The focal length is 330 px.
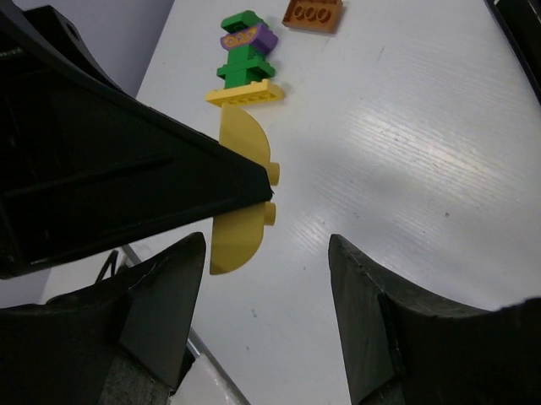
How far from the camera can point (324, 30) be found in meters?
0.341

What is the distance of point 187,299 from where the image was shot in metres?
0.120

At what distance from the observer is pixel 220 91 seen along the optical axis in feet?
1.264

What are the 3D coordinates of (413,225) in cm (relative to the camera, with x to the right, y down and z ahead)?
(11.5, 2.1, 28.0)

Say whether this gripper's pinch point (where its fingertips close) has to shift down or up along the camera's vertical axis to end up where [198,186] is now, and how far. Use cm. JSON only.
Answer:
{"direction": "up", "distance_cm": 2.4}

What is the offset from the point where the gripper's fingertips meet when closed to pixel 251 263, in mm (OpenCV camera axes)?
(-24, 53, 228)

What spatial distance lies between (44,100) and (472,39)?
0.986 feet

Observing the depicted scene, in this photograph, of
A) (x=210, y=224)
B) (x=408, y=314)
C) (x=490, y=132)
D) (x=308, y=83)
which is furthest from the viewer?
(x=210, y=224)

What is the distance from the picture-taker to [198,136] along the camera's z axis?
11.2 cm

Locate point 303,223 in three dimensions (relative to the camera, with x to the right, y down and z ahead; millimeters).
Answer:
(27, 23, 343)

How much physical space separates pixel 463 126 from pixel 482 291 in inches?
5.11

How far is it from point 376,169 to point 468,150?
2.95 inches

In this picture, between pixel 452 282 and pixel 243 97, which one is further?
pixel 243 97

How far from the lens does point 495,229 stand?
246mm

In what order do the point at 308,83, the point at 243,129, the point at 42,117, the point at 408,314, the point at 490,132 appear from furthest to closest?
the point at 308,83
the point at 490,132
the point at 243,129
the point at 42,117
the point at 408,314

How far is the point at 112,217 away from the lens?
10.9 centimetres

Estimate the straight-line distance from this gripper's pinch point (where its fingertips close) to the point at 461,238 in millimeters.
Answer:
186

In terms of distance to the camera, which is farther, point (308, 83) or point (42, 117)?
point (308, 83)

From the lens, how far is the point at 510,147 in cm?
24.5

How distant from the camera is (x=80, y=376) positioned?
0.061 metres

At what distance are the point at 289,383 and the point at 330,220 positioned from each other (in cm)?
17.2

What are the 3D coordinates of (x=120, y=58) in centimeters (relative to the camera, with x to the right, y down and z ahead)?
(-26.0, -23.6, 54.6)

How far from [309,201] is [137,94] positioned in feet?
1.245

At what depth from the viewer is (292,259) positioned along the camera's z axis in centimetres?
34.6

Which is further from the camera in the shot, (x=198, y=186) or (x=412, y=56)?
(x=412, y=56)

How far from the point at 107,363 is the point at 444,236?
0.857 ft

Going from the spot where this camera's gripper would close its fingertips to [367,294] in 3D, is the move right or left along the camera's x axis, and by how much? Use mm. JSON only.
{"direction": "right", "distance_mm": 28}
